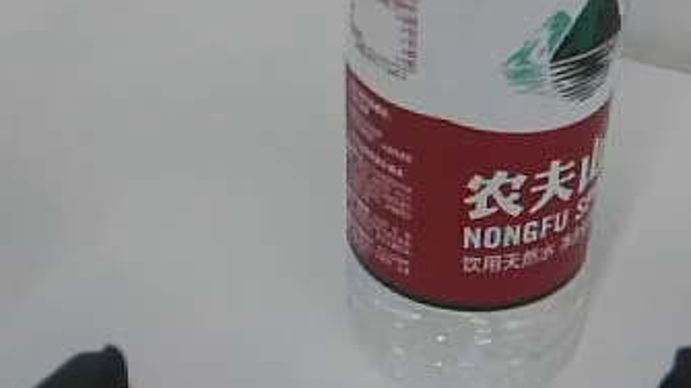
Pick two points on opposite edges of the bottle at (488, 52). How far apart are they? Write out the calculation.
Physical size ≈ 5.6 cm
Endpoints: (350, 39), (611, 64)
Size in pixels = √((611 − 350)² + (64 − 39)²) = 262 px
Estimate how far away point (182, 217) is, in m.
0.319
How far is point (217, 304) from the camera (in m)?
0.287
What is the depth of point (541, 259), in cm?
23.6
